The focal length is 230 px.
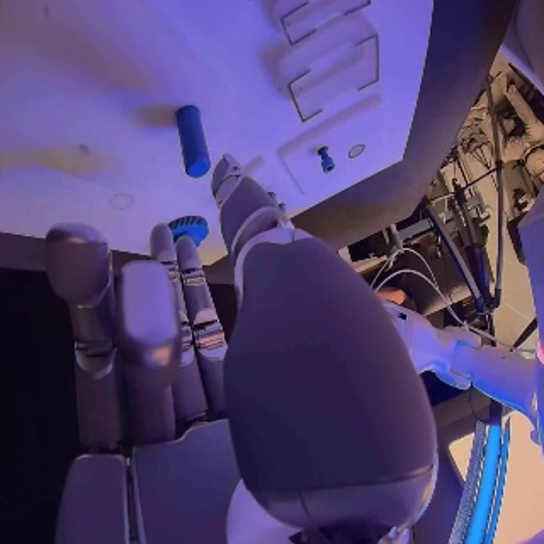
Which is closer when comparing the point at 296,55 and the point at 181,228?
the point at 296,55

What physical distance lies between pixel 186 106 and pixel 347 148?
0.180 metres

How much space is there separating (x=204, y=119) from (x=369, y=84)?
125mm

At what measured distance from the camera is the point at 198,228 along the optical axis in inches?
10.79

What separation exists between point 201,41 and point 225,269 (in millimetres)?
423

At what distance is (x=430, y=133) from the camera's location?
0.881 feet

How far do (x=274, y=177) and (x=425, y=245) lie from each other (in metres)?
1.578

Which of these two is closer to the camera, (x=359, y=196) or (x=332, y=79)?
(x=332, y=79)

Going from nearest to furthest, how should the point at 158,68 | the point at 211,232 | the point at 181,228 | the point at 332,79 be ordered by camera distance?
the point at 158,68 < the point at 332,79 < the point at 181,228 < the point at 211,232

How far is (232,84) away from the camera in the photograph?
0.134 meters

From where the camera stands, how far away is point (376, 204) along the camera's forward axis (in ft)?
1.569

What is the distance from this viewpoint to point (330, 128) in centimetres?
20.1

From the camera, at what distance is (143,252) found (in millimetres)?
288

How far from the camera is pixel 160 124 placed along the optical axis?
0.137 metres

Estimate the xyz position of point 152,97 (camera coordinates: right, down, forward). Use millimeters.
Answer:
(-73, -89, 116)

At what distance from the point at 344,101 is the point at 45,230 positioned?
30.9 cm

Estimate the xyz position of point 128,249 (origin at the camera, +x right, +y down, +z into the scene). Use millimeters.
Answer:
(-189, -26, 265)

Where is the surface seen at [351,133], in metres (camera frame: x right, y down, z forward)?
(0.084, -0.115, 0.216)

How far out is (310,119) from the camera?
0.192 m

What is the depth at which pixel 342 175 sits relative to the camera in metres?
0.301

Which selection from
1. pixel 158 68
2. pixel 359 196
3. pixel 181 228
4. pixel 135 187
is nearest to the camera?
pixel 158 68

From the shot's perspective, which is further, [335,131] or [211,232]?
[211,232]

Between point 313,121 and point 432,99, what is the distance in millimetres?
156
